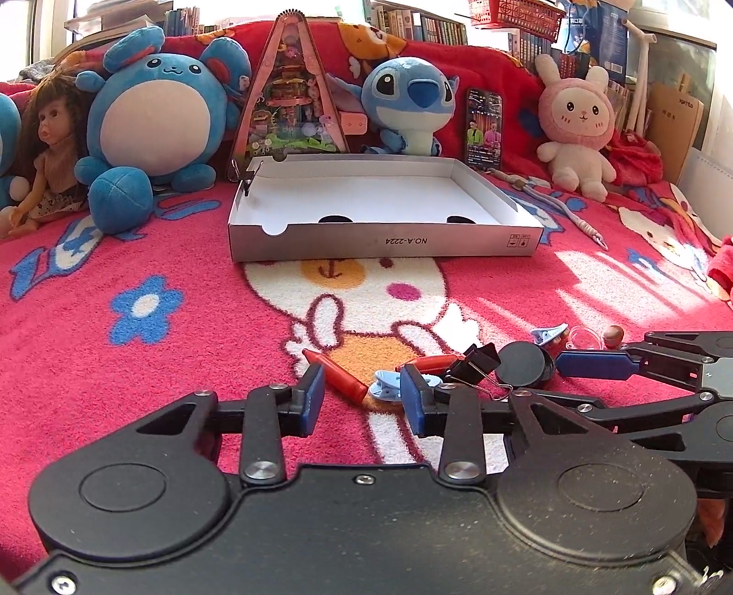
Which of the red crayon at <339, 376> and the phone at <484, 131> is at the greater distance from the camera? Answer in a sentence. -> As for the red crayon at <339, 376> and the phone at <484, 131>, the farther away is the phone.
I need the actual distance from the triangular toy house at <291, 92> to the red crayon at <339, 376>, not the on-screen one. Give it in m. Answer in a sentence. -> The vector from the triangular toy house at <291, 92> to the red crayon at <339, 376> has a length of 0.403 metres.
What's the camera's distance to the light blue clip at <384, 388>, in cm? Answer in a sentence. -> The z-distance from the camera to the light blue clip at <384, 388> is 17.3 centimetres.
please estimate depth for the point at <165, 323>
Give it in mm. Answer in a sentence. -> Seen from the camera, the point at <165, 323> lies at a depth of 209 millimetres.
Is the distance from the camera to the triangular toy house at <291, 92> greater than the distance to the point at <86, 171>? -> Yes
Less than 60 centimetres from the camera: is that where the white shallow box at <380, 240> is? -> Yes
